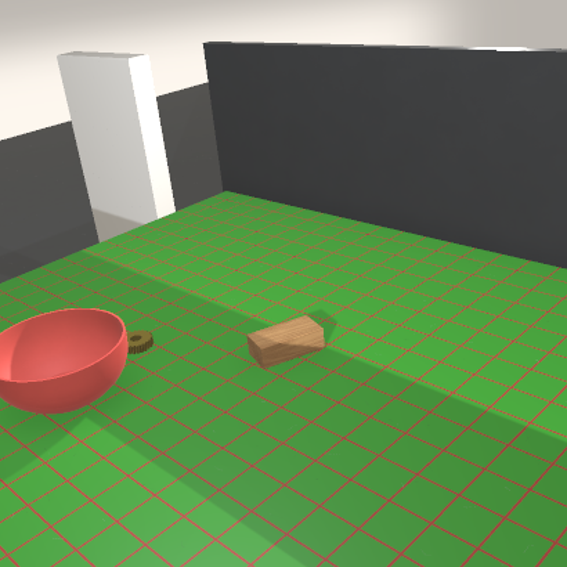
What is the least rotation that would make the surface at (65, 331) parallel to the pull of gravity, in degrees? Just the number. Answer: 15
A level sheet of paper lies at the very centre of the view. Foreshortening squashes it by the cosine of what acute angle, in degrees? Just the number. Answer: 64
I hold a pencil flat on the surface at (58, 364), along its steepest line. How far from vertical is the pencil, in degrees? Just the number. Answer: 51
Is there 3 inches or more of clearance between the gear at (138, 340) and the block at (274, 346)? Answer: Yes
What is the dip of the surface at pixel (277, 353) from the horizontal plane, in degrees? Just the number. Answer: 90
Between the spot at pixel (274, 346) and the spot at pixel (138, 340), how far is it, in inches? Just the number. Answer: 8
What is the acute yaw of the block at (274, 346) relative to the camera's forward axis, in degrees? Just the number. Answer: 65
